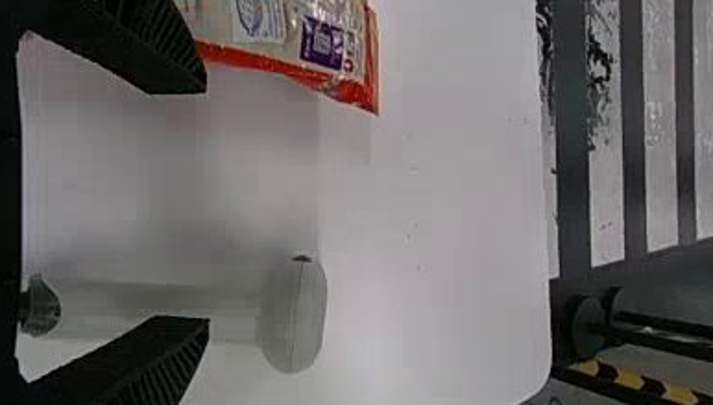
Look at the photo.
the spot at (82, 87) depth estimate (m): 0.2
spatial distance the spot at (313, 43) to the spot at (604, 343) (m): 2.4
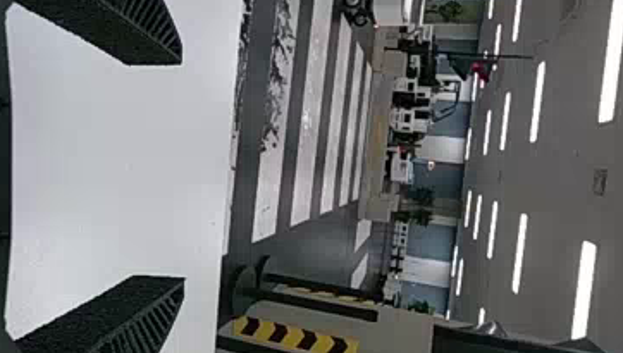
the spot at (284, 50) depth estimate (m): 2.7
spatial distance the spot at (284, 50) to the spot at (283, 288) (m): 1.9
